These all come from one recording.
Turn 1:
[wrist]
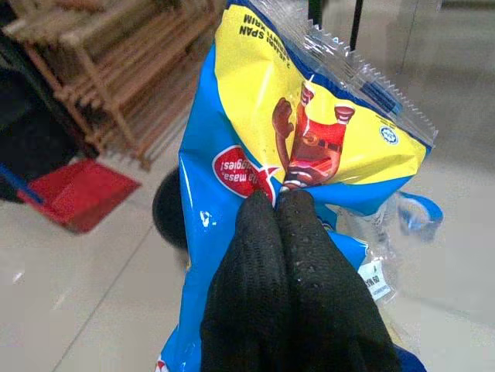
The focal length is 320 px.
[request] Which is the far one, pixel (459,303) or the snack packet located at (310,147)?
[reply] pixel (459,303)
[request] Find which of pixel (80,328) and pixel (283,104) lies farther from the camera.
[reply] pixel (80,328)
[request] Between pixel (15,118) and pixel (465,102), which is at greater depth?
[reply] pixel (465,102)
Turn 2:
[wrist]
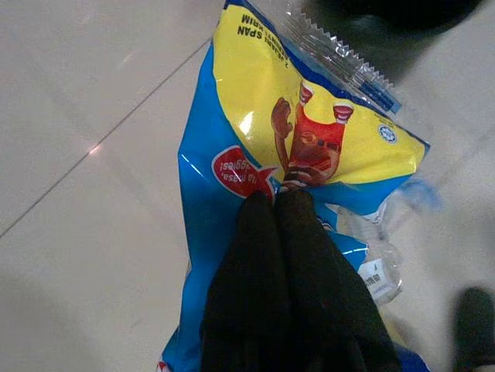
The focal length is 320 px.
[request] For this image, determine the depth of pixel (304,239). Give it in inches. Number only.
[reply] 2.7
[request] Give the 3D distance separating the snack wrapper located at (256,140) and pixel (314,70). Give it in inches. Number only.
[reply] 1.6
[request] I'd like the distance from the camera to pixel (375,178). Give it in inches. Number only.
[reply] 4.5
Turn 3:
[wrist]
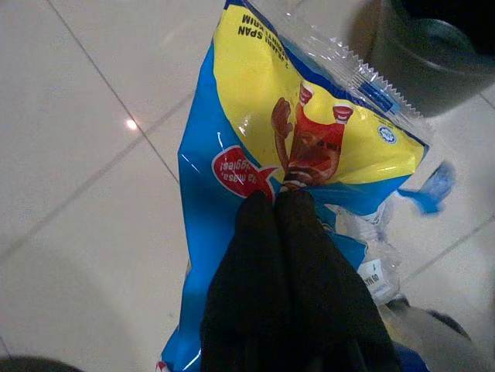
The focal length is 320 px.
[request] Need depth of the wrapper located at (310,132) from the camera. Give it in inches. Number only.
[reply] 4.4
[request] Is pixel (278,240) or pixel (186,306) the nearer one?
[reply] pixel (278,240)
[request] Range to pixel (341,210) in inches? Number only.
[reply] 5.0
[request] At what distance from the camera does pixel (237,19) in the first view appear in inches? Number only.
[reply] 3.8
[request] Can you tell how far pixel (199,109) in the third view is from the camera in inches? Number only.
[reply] 4.0
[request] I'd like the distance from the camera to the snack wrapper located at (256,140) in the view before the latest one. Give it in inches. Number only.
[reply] 3.7
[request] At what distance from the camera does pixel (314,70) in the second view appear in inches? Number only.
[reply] 4.4
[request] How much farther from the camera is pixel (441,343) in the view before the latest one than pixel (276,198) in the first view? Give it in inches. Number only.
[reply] 18.3
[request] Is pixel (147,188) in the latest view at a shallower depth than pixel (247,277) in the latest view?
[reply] No.
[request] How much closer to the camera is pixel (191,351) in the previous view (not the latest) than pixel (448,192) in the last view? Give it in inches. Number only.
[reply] 19.6
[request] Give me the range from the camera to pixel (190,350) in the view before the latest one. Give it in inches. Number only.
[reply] 3.5
